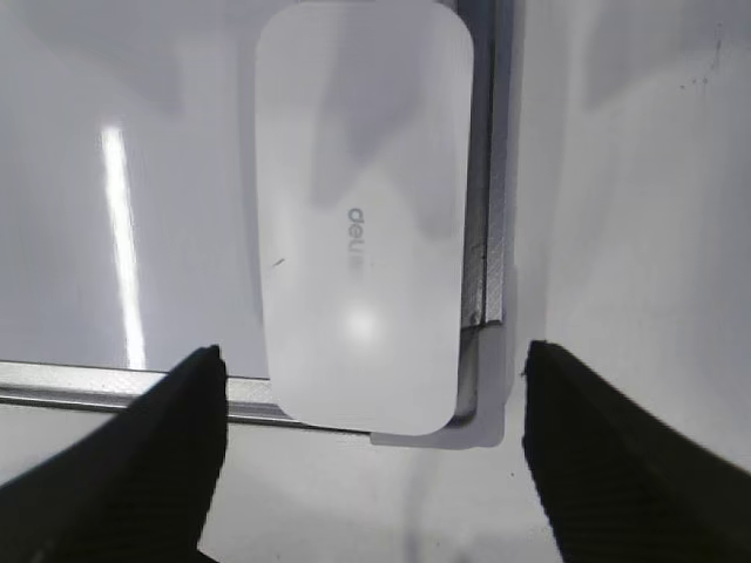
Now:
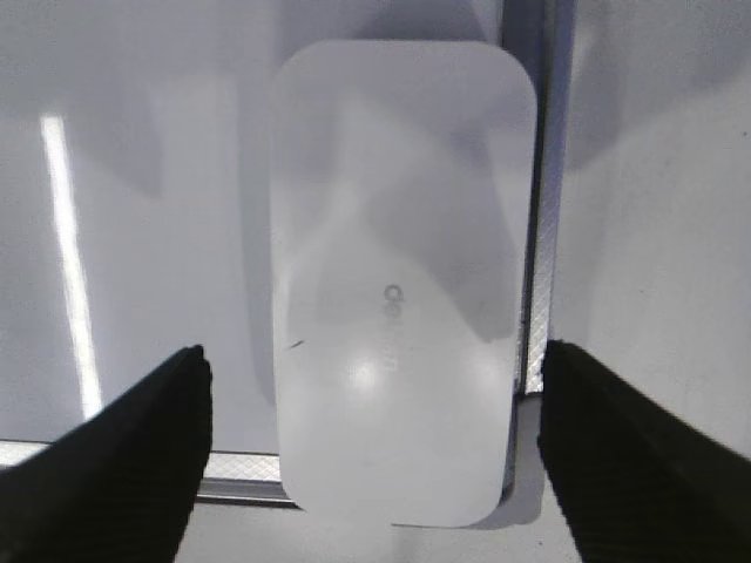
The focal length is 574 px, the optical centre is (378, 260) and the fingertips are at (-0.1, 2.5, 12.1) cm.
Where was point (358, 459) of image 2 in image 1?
[332, 366]
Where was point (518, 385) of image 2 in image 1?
[478, 314]
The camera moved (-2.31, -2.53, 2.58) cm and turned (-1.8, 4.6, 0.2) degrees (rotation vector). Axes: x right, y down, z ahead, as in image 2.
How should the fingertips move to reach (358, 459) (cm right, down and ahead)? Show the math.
Match in image 1: (332, 366)
Lens distortion: small
With the camera's turn undone = (332, 366) rotated by (1.8, -4.6, -0.2) degrees = (286, 349)
Parallax in y = 349 - 459 = -110 px
Pixels from centre = 349 - 260 = 89 px
Depth = (focal length * move down - pixels from centre * move ahead) / parallax = (574 * (-2.53) - 89 * 2.58) / (-110) = (-1452.22 - 229.62) / (-110) = -1681.84 / (-110) = 15.3 cm
Right of the camera = (x - centre x) * depth / focal length = (358 - 378) * 15.3 / 574 = -0.5 cm
Down from the camera = (y - centre y) * depth / focal length = (459 - 260) * 15.3 / 574 = 5.3 cm
Offset = (right, down, depth) - fingertips = (-0.5, 5.3, 15.3) - (-0.1, 2.5, 12.1) = (-0.4, 2.8, 3.2) cm
Between the fingers? no
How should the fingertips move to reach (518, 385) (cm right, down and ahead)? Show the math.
Match in image 1: (478, 314)
Lens distortion: small
With the camera's turn undone = (478, 314) rotated by (1.8, -4.6, -0.2) degrees = (431, 295)
Parallax in y = 295 - 385 = -90 px
Pixels from centre = 295 - 260 = 35 px
Depth = (focal length * move down - pixels from centre * move ahead) / parallax = (574 * (-2.53) - 35 * 2.58) / (-90) = (-1452.22 - 90.3) / (-90) = -1542.52 / (-90) = 17.1 cm
Right of the camera = (x - centre x) * depth / focal length = (518 - 378) * 17.1 / 574 = 4.2 cm
Down from the camera = (y - centre y) * depth / focal length = (385 - 260) * 17.1 / 574 = 3.7 cm
Offset = (right, down, depth) - fingertips = (4.2, 3.7, 17.1) - (-0.1, 2.5, 12.1) = (4.3, 1.2, 5.0) cm
Between the fingers? no
